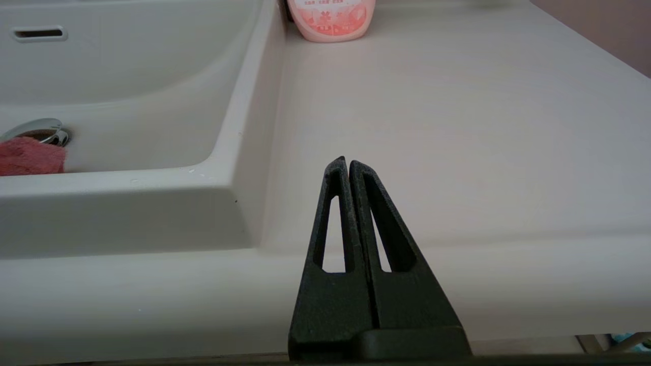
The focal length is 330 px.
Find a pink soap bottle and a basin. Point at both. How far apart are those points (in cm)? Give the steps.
Pink soap bottle: pixel (333, 21), depth ≈ 38.7 cm
Basin: pixel (152, 72), depth ≈ 41.9 cm
Difference in the image plane ≈ 23.8 cm
Depth difference = 41.9 - 38.7 = 3.2 cm
Total distance = √(difference in the image plane² + depth difference²) = √(23.8² + 3.2²) = 24.0 cm
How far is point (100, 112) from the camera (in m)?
0.426
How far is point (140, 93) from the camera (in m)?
0.430
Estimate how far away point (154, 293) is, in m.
0.184
